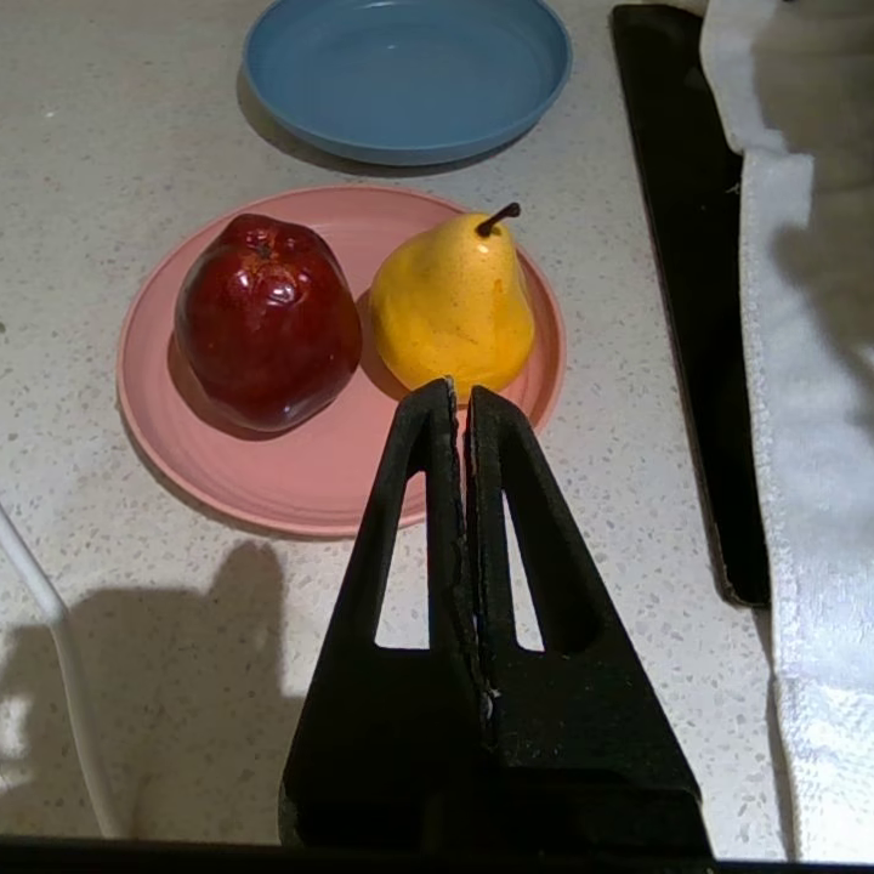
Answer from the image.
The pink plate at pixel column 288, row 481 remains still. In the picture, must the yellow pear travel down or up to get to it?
down
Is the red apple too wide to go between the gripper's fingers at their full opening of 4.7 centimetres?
yes
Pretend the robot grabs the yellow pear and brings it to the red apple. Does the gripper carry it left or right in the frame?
left
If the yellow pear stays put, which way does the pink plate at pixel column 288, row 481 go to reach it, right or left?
right
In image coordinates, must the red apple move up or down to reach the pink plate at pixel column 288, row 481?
down
